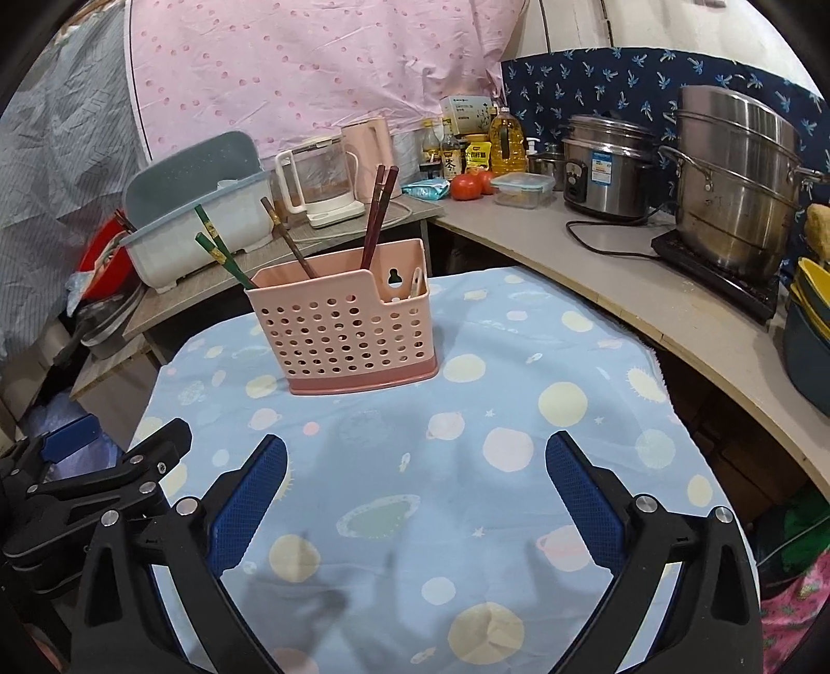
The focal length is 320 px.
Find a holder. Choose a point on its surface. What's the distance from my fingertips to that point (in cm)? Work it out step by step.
Where the fingertips would meet: at (420, 437), depth ≈ 12.9 cm
Holder: at (345, 335), depth ≈ 32.3 cm
Ahead = object depth - fingertip depth = 32.3 - 12.9 = 19.4 cm
Right of the fingertips ≈ -7.4 cm
Down from the fingertips ≈ -5.1 cm
Straight-line distance = sqrt(ahead^2 + right^2 + down^2) = sqrt(19.4^2 + (-7.4)^2 + (-5.1)^2) = 21.4 cm
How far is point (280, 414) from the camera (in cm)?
35.1
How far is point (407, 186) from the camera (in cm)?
90.2
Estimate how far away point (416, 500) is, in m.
0.254
